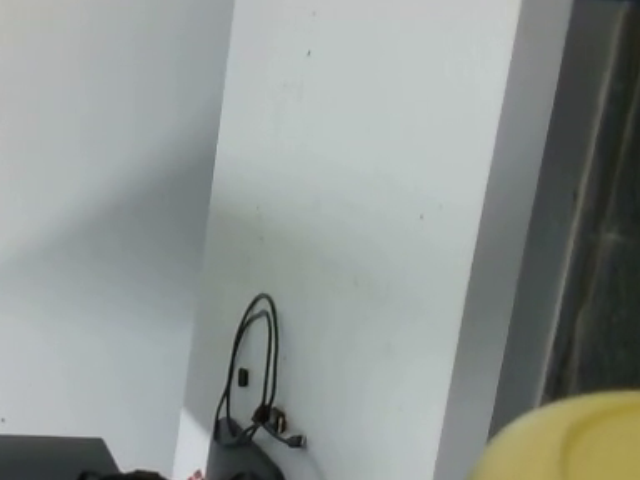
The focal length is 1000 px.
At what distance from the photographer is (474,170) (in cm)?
61.1

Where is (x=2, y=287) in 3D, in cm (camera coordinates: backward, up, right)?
(-124.9, -5.9, -40.2)

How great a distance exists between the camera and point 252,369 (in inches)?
37.02

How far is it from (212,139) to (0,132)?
26.9 centimetres

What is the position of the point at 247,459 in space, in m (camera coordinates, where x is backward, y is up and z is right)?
(-0.892, -0.197, -0.064)

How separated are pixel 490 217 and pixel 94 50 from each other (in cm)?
76.4

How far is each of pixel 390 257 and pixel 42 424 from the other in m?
0.779

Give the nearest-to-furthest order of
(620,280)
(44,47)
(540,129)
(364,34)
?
(540,129) < (364,34) < (44,47) < (620,280)

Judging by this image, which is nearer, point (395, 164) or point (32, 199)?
point (395, 164)

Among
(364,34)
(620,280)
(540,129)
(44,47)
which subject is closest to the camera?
(540,129)

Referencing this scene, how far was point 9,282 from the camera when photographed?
1.251 metres

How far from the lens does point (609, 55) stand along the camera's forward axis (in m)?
1.530

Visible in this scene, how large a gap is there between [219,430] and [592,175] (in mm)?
821

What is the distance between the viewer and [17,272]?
1253 mm

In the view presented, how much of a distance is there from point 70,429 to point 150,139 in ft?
1.335

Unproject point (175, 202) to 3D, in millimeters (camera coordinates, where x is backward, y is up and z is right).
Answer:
(-1314, 50, -189)

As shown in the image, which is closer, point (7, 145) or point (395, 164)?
point (395, 164)

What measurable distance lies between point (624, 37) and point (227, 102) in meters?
0.706

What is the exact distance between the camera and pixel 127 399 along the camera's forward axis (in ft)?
4.431

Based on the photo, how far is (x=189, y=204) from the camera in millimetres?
1321

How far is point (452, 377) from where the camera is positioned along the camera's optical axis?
0.613 meters

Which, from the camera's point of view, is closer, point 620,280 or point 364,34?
point 364,34

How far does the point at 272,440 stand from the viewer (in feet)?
2.872
